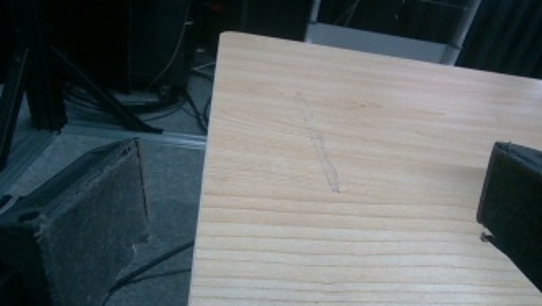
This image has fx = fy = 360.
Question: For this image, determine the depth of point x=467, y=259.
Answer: 205 mm

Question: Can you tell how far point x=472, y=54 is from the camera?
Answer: 1634 mm

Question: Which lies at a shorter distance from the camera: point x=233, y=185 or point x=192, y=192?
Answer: point x=233, y=185

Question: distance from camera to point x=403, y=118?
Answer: 351 mm

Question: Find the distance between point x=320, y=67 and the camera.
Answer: 430 mm

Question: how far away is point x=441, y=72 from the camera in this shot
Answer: 502 mm

